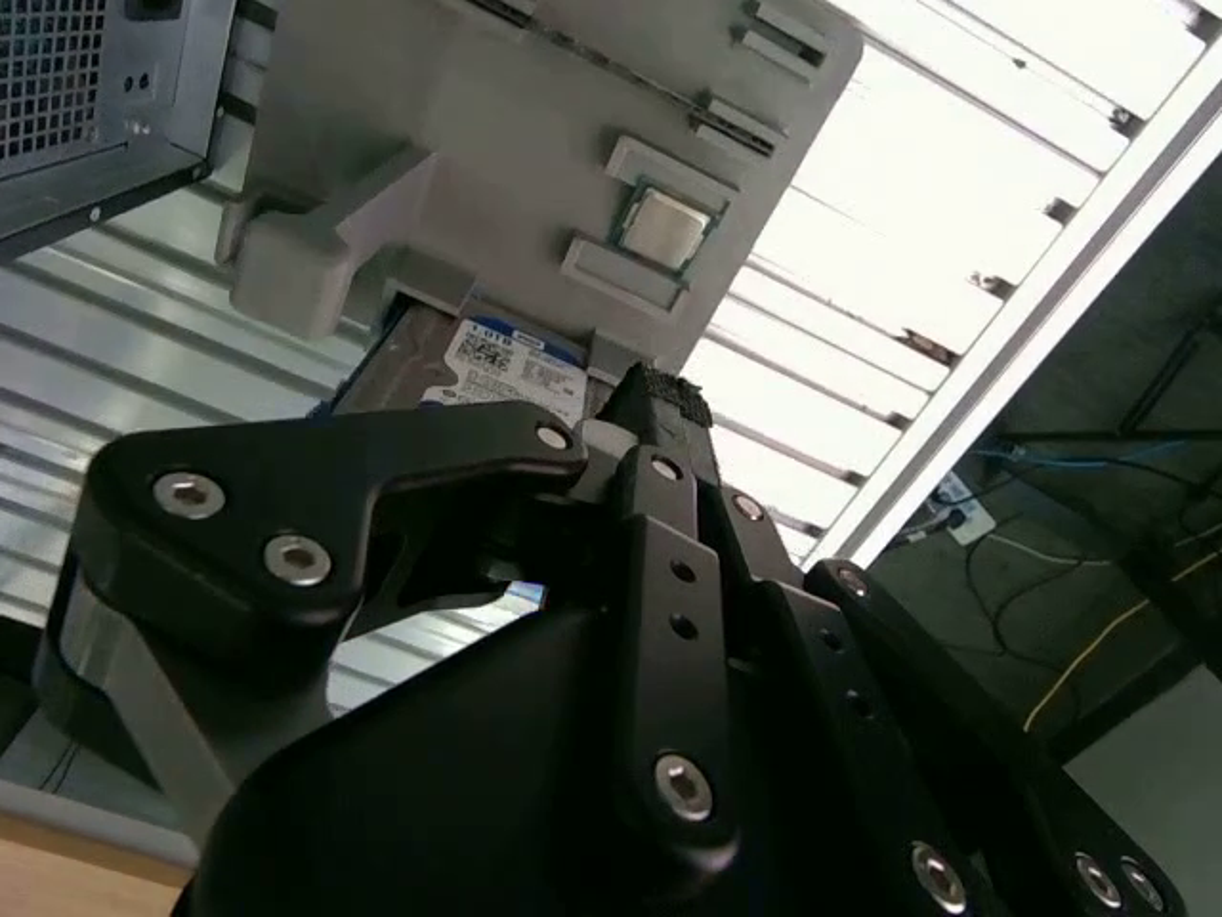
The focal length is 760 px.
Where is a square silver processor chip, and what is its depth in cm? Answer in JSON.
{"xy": [663, 230], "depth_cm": 33.0}
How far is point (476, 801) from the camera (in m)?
0.064
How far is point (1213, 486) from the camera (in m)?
1.349
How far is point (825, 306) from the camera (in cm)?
36.3
